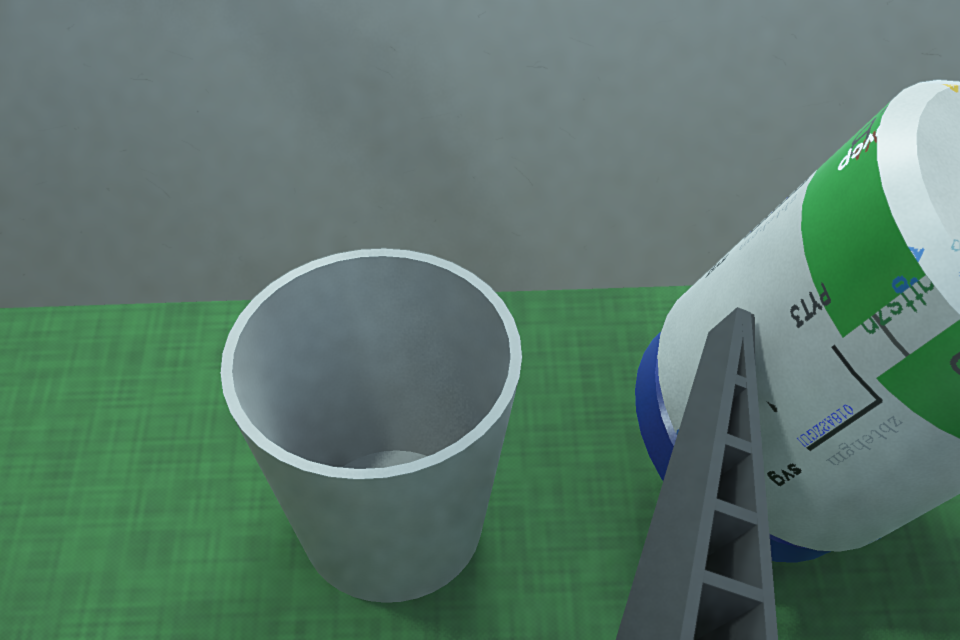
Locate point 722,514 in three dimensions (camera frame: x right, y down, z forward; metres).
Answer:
(0.052, 0.041, 0.279)

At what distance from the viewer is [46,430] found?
1.435ft

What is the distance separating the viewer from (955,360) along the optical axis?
0.941ft

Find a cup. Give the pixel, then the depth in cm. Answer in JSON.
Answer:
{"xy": [377, 401], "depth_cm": 41.0}

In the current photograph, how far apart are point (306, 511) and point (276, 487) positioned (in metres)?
0.01

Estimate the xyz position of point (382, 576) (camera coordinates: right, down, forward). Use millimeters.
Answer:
(-28, 73, 375)

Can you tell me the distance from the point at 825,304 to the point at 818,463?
0.144 feet

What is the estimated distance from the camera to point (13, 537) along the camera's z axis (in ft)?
1.34

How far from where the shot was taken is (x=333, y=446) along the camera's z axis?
0.41 meters

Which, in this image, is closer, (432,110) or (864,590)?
(864,590)

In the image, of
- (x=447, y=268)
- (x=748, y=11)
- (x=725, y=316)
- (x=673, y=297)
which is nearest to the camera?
(x=725, y=316)

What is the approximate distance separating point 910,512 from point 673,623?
10.8 centimetres

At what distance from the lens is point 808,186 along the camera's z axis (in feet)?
1.07

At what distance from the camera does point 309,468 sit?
326 mm

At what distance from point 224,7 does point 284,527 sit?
14.06 inches

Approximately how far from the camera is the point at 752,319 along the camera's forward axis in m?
0.32

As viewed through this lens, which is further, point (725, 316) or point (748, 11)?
point (748, 11)

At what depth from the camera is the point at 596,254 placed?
0.82 meters
